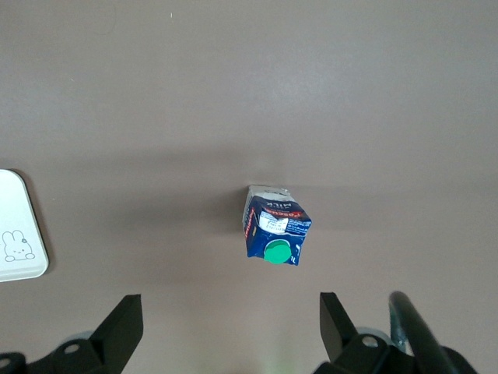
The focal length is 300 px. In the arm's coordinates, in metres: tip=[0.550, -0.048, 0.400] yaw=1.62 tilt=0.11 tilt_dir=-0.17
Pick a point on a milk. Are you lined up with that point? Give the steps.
Milk: pixel (274, 231)
Going straight down, the gripper lands at: (248, 171)
Offset right in the picture ≈ 0.036 m
Offset up in the picture ≈ -0.039 m
Picture right, in the arm's axes = (cos(yaw), sin(yaw)) = (cos(1.62), sin(1.62)) = (-0.049, 0.999)
Picture up, in the arm's axes = (-sin(yaw), cos(yaw)) = (-0.999, -0.049)
Move = offset right × picture right + offset up × picture up = 0.036 × (-0.049, 0.999) + (-0.039) × (-0.999, -0.049) = (0.037, 0.038) m
Goal = tip + move = (0.550, -0.048) + (0.037, 0.038) = (0.587, -0.010) m
Length of the move = √(0.037² + 0.038²) = 0.053 m
Lined up (within 0.02 m)? 0.053 ≥ 0.02, so no
